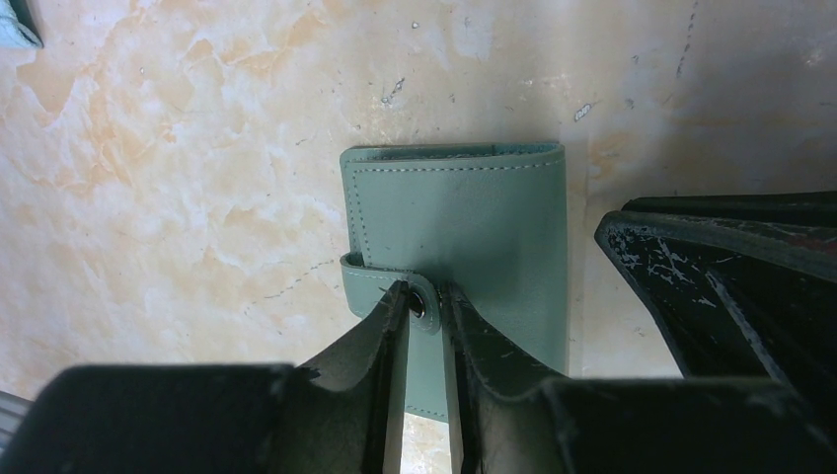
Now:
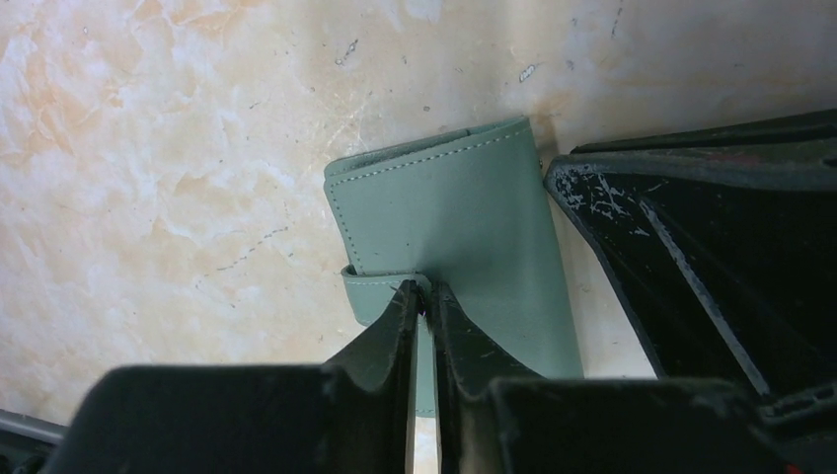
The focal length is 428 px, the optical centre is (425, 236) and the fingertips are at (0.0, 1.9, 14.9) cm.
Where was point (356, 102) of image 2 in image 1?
[403, 140]
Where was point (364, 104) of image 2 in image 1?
[411, 141]
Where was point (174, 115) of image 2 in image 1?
[223, 150]
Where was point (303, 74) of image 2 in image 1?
[349, 112]
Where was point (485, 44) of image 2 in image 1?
[537, 83]
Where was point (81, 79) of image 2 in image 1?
[138, 116]
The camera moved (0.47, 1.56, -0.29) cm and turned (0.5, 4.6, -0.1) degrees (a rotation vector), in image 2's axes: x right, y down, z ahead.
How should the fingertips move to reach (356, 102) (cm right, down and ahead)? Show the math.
In image 1: (403, 140)
Lens distortion: small
With the camera's turn undone = (403, 140) rotated by (-0.5, -4.6, 0.1) degrees = (369, 143)
Shift in y = 143 - 102 = 41 px
Pixels from centre = 143 - 236 = -93 px
Depth = (focal length * move down - pixels from centre * move ahead) / shift = (428 * 1.56 - (-93) * (-0.29)) / 41 = (667.68 - 26.97) / 41 = 640.71 / 41 = 15.6 cm
Right of the camera = (x - centre x) * depth / focal length = (356 - 425) * 15.6 / 428 = -2.5 cm
Down from the camera = (y - centre y) * depth / focal length = (102 - 236) * 15.6 / 428 = -4.9 cm
From the fingertips = (right, down, depth) - fingertips = (-2.5, -4.9, 15.6) - (0.0, 1.9, 14.9) = (-2.5, -6.8, 0.7) cm
Between the fingers? no
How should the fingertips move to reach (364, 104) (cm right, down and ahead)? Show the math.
In image 1: (411, 141)
Lens distortion: small
With the camera's turn undone = (411, 141) rotated by (-0.5, -4.6, 0.1) degrees = (377, 144)
Shift in y = 144 - 104 = 40 px
Pixels from centre = 144 - 236 = -92 px
Depth = (focal length * move down - pixels from centre * move ahead) / shift = (428 * 1.56 - (-92) * (-0.29)) / 40 = (667.68 - 26.68) / 40 = 641 / 40 = 16.0 cm
Right of the camera = (x - centre x) * depth / focal length = (364 - 425) * 16.0 / 428 = -2.3 cm
Down from the camera = (y - centre y) * depth / focal length = (104 - 236) * 16.0 / 428 = -4.9 cm
From the fingertips = (right, down, depth) - fingertips = (-2.3, -4.9, 16.0) - (0.0, 1.9, 14.9) = (-2.3, -6.8, 1.1) cm
Between the fingers? no
